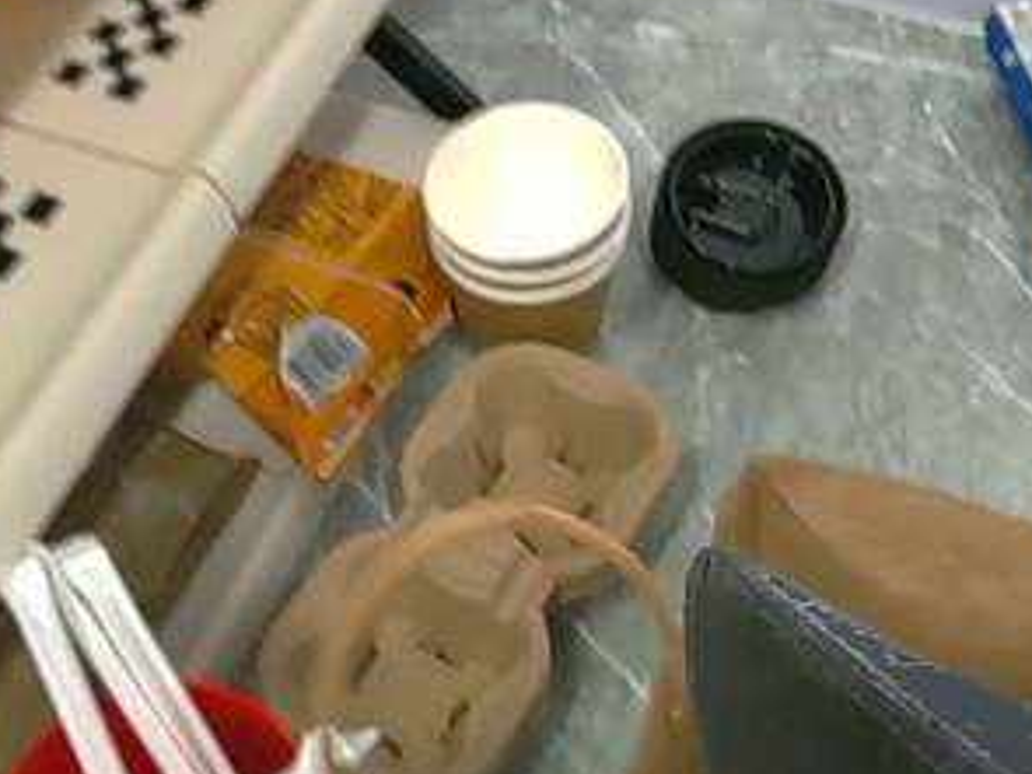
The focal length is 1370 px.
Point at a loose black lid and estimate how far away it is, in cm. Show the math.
Position in the image: (746, 211)
Opposite edges: (708, 310), (782, 124)
Apparent size = sqrt((782 - 708)^2 + (310 - 124)^2) = 200 px
Actual size: about 9.7 cm
Distance = focal length * actual size / apparent size = 1370 * 9.7 / 200 = 66.4 cm
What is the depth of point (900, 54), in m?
0.76
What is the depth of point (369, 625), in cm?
58.4
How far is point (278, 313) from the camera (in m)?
0.63
